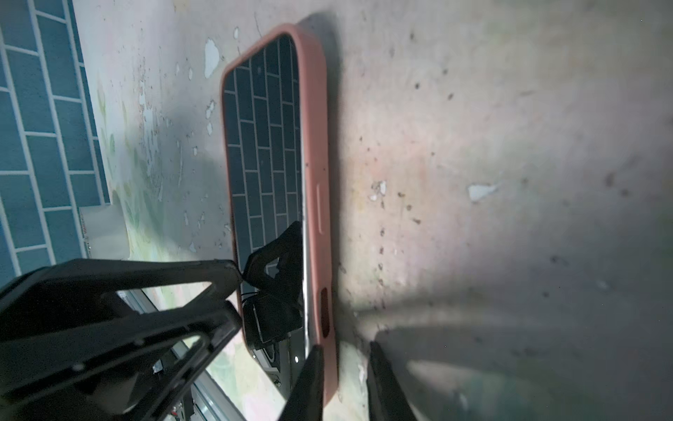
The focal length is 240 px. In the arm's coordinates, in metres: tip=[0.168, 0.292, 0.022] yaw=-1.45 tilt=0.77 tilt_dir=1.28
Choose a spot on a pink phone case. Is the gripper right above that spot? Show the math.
Pink phone case: at (320, 146)
Where the gripper would land: (355, 342)
Offset right in the image ≈ -0.008 m
Offset up in the image ≈ 0.076 m
Image right, in the arm's axes = (cos(yaw), sin(yaw)) = (cos(-1.45), sin(-1.45)) = (0.121, -0.993)
Image up, in the arm's axes = (-sin(yaw), cos(yaw)) = (0.993, 0.121)
Move = offset right * image right + offset up * image up = -0.008 * (0.121, -0.993) + 0.076 * (0.993, 0.121) = (0.074, 0.017) m
New position = tip + move = (0.168, 0.292) + (0.074, 0.017) = (0.242, 0.309) m
Distance to move = sqrt(0.074^2 + 0.017^2) = 0.076 m
Lined up (within 0.02 m)? 0.076 >= 0.02, so no
